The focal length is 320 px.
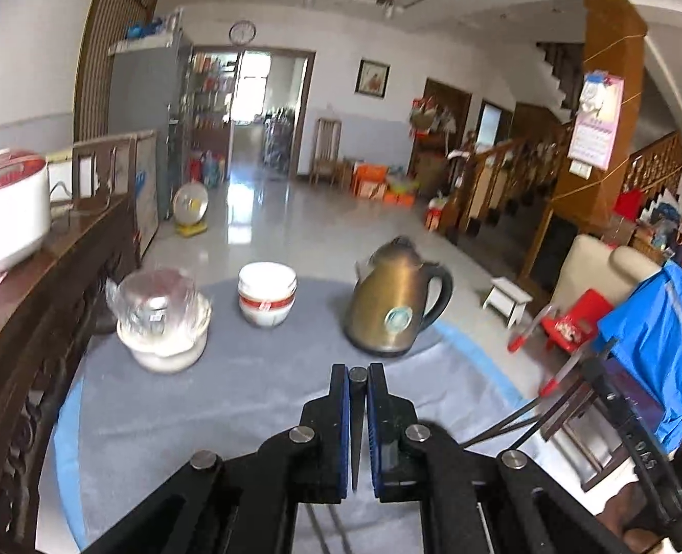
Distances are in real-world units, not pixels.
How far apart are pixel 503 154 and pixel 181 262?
325.3 centimetres

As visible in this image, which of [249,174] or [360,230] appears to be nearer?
[360,230]

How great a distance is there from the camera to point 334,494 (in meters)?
0.063

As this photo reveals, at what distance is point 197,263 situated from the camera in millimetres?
2071

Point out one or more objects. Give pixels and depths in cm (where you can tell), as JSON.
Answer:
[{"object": "round grey table", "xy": [261, 432]}, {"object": "brass kettle", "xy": [396, 307], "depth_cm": 57.8}]

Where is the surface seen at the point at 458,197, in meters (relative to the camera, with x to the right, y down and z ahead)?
(1.263, -0.879, 3.168)

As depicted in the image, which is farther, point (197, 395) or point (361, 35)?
point (361, 35)

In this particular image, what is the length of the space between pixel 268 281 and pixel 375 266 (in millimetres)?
213

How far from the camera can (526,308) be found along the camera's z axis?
212.2cm

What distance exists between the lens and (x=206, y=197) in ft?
7.983

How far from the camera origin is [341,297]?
808mm

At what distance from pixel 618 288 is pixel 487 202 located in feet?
6.887

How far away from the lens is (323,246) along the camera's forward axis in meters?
2.621

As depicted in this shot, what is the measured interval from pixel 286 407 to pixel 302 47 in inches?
182.11

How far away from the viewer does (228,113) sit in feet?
12.453

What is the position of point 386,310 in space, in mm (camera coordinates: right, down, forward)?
(85, 63, 580)

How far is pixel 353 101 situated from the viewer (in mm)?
4164

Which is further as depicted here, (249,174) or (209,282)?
(249,174)
